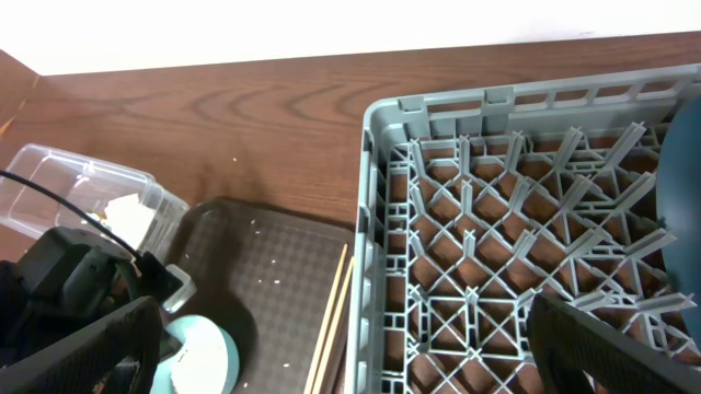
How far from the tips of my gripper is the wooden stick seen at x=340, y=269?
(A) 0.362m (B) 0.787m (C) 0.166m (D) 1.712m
(A)
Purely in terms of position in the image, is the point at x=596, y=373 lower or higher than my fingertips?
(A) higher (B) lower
(B)
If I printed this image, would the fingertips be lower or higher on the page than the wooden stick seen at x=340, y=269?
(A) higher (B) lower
(B)
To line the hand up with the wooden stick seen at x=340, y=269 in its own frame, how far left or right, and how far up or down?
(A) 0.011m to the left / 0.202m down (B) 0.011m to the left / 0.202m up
(A)
